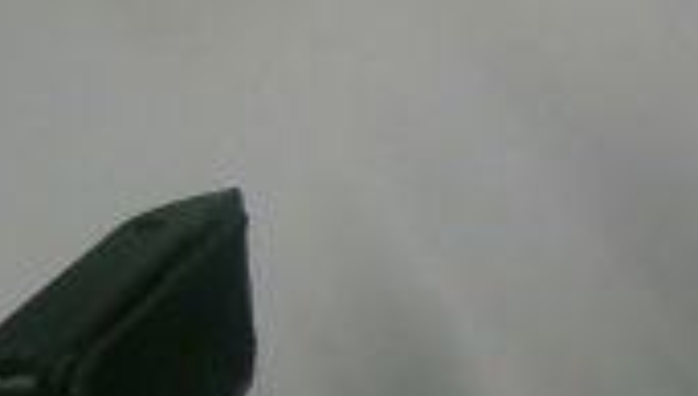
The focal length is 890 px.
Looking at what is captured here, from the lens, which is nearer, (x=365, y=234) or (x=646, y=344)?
(x=646, y=344)

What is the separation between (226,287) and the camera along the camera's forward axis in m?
0.091

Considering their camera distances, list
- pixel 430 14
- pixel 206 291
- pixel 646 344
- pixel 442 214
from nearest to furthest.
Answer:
pixel 206 291 → pixel 646 344 → pixel 442 214 → pixel 430 14

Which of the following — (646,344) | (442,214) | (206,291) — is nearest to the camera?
(206,291)

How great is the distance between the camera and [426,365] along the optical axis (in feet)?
0.475

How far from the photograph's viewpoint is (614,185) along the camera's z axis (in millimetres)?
152

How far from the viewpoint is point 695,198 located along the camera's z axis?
148mm

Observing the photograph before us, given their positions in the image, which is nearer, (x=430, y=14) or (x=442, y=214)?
(x=442, y=214)

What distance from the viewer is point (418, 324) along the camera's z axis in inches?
5.84

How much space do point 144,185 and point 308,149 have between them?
0.101ft

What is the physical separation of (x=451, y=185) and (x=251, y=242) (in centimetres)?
3.7

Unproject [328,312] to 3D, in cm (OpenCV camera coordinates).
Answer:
(-0.3, 1.9, 15.3)

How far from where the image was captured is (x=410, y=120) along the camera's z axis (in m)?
0.169

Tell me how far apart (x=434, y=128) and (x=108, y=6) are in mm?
79

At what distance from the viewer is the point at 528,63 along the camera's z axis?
0.555 feet

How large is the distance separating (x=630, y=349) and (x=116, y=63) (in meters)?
0.117

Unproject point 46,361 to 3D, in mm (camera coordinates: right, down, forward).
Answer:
(-21, 12, 68)

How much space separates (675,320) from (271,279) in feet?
0.227

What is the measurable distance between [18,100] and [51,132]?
0.012m

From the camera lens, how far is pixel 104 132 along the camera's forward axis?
7.19 inches

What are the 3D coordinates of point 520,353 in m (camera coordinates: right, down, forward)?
(0.028, 0.025, 0.142)

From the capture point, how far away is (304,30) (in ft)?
0.608

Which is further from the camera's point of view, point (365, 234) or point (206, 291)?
point (365, 234)
